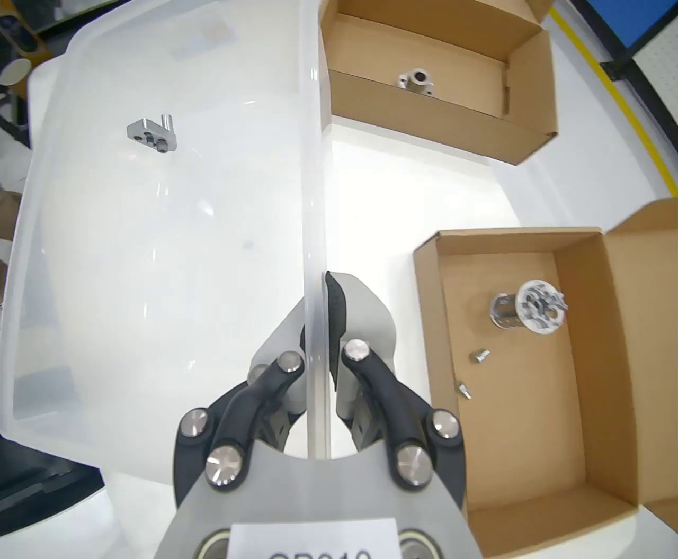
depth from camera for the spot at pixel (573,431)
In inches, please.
11.6 inches

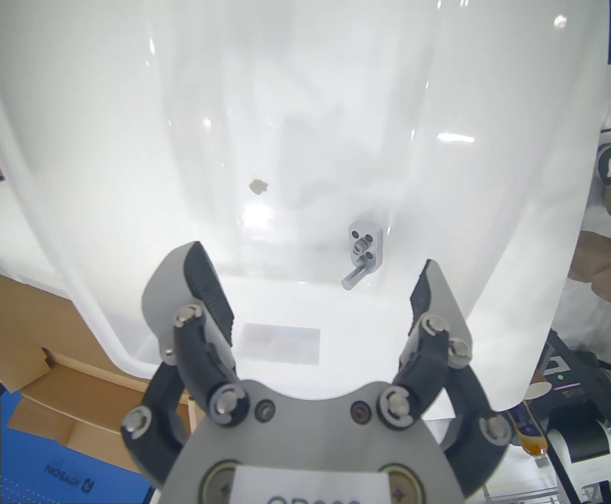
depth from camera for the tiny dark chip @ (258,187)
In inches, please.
6.8 inches

